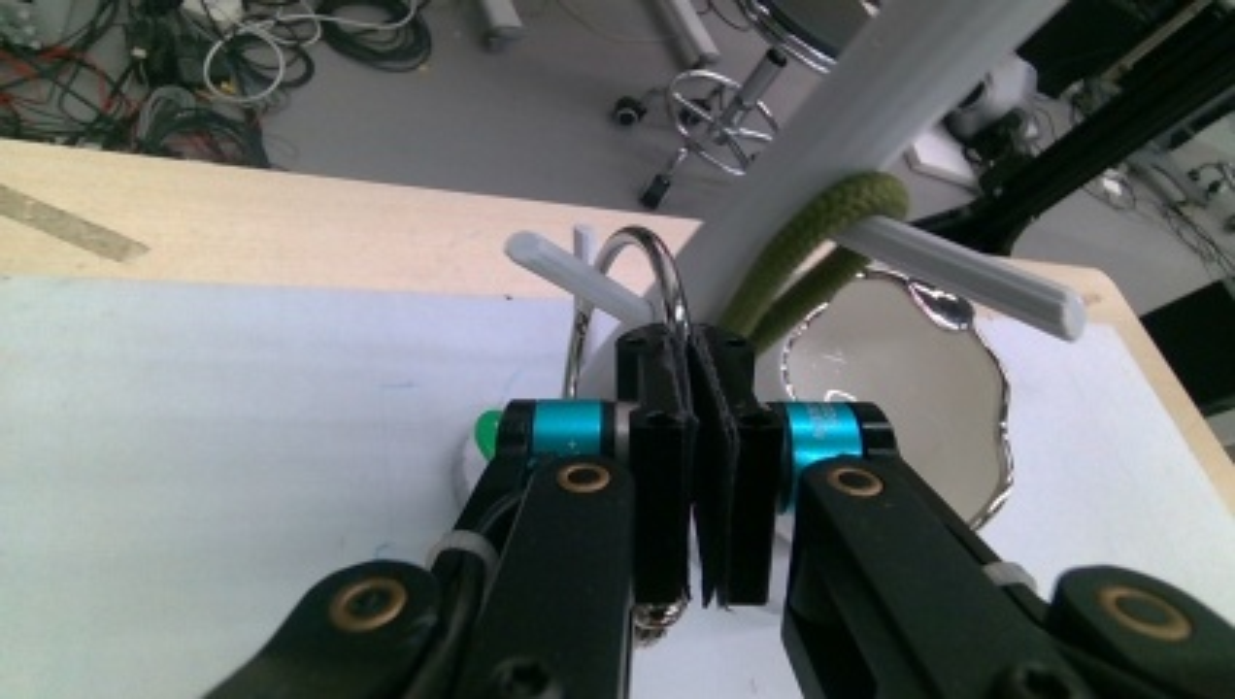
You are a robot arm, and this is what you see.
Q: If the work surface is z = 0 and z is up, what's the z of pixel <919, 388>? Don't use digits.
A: Seven centimetres
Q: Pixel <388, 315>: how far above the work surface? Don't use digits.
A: Zero centimetres
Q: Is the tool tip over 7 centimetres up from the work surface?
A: Yes
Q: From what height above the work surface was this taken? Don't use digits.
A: Twenty-six centimetres
